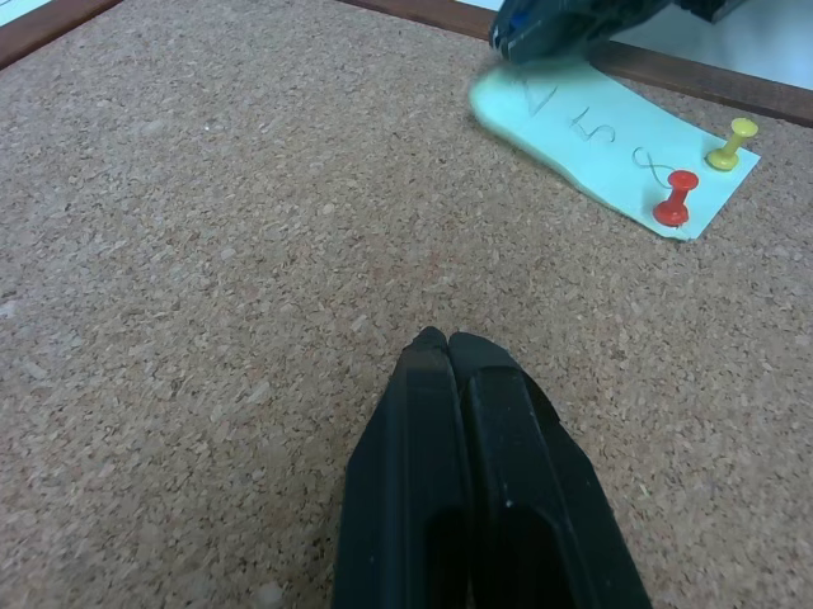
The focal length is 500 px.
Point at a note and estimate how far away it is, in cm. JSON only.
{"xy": [572, 117], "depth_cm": 15.4}
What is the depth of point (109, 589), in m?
0.08
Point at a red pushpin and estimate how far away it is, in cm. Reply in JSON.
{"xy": [670, 212], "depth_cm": 12.8}
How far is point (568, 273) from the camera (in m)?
0.12
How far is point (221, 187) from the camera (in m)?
0.13
